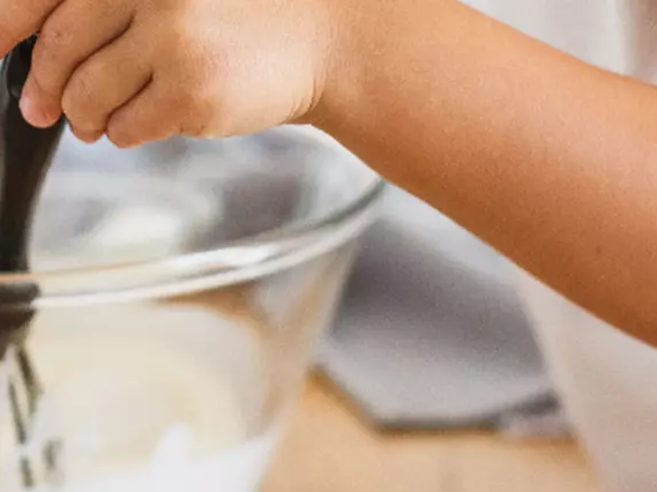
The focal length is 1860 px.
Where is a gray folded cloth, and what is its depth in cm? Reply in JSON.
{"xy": [437, 332], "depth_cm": 69.5}
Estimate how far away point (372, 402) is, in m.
0.636
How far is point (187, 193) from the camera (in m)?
0.664
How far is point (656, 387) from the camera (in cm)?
60.2
